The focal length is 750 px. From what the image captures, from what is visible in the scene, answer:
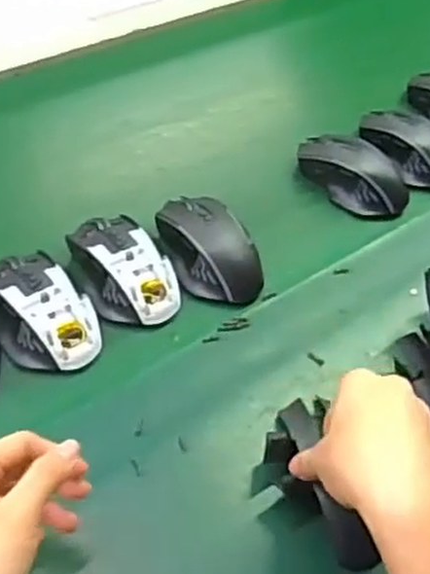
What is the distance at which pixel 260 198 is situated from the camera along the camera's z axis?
27.83 inches

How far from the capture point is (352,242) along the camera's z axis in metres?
0.703

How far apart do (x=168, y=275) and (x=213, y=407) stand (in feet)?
0.394

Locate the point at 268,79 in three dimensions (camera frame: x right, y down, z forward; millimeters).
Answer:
(63, -245, 867)

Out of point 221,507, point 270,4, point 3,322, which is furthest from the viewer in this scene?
point 270,4

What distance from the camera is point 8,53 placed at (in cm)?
81.5

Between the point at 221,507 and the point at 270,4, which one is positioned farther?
the point at 270,4

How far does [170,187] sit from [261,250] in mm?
105

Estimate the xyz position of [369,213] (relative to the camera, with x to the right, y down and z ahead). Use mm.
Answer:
(148, -72, 722)

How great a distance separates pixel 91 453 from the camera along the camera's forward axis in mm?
524

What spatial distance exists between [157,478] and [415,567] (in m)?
0.195

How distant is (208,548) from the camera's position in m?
0.484

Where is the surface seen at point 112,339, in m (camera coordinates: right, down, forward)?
(-0.081, 0.040, 0.585)

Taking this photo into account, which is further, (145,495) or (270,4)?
(270,4)

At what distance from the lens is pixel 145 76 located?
0.794m

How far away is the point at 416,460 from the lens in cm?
40.9

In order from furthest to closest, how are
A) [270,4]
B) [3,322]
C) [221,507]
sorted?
[270,4]
[3,322]
[221,507]

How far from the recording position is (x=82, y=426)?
535 mm

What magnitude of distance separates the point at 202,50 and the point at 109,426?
50.5 centimetres

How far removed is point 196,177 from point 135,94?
5.23 inches

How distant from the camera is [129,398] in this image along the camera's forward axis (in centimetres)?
55.1

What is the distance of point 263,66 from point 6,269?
0.449 metres

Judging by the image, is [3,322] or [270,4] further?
[270,4]
